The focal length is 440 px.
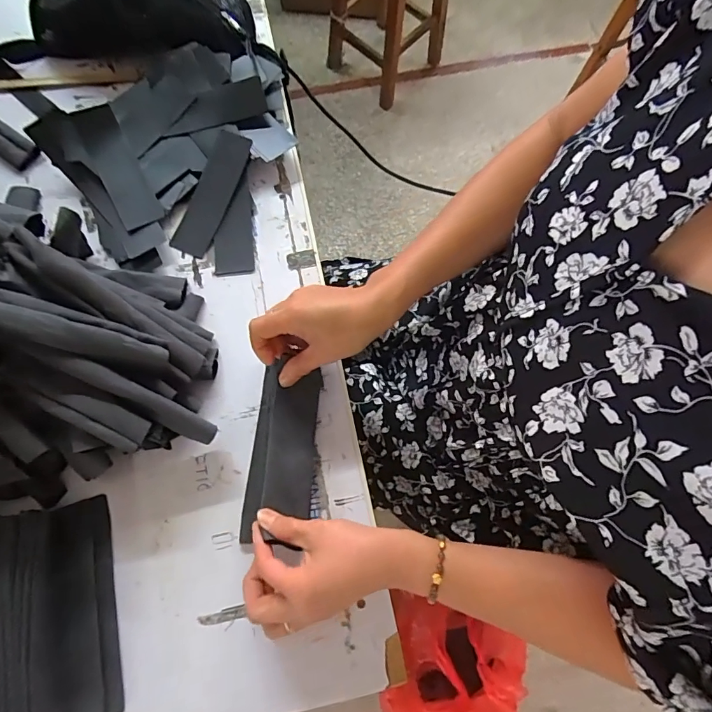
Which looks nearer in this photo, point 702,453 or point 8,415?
point 702,453

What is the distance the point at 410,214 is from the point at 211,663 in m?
1.292

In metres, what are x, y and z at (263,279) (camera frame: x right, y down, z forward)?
(-0.105, -0.088, 0.502)

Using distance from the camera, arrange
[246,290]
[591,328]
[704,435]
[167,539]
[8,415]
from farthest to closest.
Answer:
[246,290] → [167,539] → [8,415] → [591,328] → [704,435]

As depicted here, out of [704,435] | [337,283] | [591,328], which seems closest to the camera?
[704,435]

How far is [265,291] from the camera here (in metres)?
0.501

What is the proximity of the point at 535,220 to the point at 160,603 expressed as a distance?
1.498ft

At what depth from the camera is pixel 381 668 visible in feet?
1.306

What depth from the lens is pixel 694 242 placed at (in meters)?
0.191

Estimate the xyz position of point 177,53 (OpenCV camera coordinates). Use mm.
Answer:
(-210, -356, 516)

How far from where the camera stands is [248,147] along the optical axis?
51.8 cm

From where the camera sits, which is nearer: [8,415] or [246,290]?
[8,415]

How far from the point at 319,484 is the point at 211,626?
0.521 ft

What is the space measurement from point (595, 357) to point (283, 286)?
1.154 feet

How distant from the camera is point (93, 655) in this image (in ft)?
1.299

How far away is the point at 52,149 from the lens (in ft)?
1.623

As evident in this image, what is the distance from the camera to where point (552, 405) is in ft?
0.820

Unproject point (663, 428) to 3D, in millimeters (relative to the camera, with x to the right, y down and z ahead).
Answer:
(142, 33, 202)

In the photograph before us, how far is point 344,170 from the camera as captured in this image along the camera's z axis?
1.474 metres

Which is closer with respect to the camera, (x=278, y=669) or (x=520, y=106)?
(x=278, y=669)

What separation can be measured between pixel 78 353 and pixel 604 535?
397 millimetres

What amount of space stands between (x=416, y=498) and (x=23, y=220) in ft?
1.677

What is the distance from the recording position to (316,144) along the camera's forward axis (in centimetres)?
147.0
